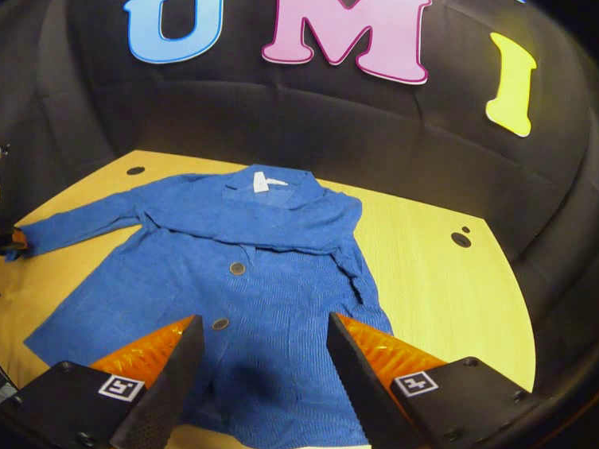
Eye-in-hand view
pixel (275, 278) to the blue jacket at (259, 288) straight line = 31 mm
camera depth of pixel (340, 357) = 120 mm
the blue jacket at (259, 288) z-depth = 332 mm
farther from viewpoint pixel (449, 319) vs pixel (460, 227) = Pixel (460, 227)
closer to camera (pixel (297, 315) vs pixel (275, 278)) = Pixel (297, 315)
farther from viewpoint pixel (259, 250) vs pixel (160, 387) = Pixel (259, 250)
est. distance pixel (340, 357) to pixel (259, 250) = 291 mm
